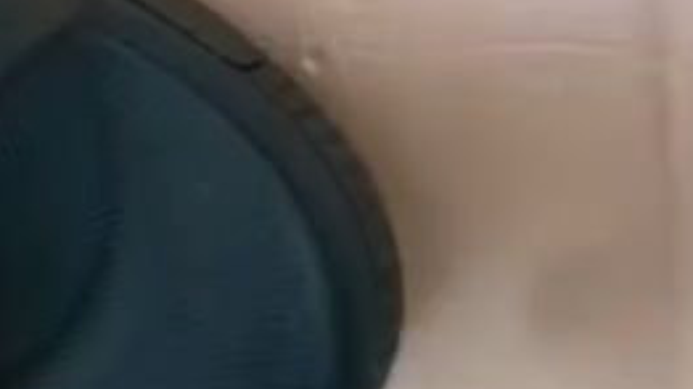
**Question:** Depth of the surface at column 236, row 263 from the viewer in metres?
**Answer:** 0.115 m.

**Question:** Can you tell how far the surface at column 538, row 226 is from the camera in metres?
**Answer:** 0.109 m.

**Question:** Can you tell how far the surface at column 231, row 104 is from the camera in metres?
**Answer:** 0.110 m.

**Question:** the camera and the surface at column 564, row 252 more than 0.056 m apart?
**Answer:** Yes.

